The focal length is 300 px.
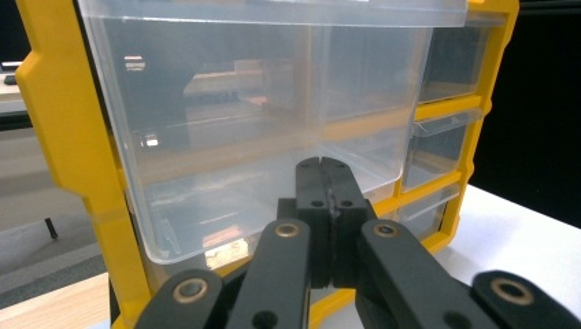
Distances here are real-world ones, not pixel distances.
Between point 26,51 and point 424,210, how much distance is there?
171.4 centimetres

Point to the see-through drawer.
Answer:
[259, 136]

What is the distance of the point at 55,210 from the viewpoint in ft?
4.021

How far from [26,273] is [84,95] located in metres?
1.728

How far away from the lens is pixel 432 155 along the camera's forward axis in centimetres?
33.1

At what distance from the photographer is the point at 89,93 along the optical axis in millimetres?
126

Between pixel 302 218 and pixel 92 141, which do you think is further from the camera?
pixel 92 141

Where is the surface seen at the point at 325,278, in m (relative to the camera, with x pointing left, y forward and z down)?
(-0.010, 0.089, 0.034)

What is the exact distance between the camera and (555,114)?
95.9cm

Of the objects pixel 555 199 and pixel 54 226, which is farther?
pixel 54 226

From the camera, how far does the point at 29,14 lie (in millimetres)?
108

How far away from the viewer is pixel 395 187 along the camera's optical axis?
0.310 metres

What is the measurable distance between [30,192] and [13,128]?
1.735ft

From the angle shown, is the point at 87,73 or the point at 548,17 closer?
the point at 87,73

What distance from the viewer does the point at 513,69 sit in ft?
3.369

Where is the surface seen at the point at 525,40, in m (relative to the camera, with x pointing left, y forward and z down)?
(-0.783, 0.984, -0.415)

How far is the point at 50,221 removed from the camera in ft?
5.093

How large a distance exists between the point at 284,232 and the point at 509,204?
59.9 cm
